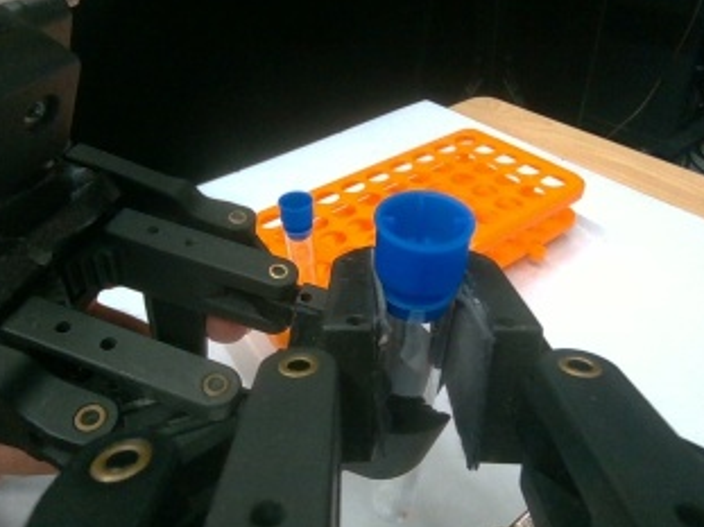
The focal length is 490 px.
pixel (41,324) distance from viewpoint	102 millimetres
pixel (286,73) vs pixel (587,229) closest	pixel (587,229)
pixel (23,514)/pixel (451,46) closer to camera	pixel (23,514)
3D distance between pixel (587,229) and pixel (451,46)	1293 millimetres
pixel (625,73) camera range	1323 millimetres
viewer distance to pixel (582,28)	1320 millimetres
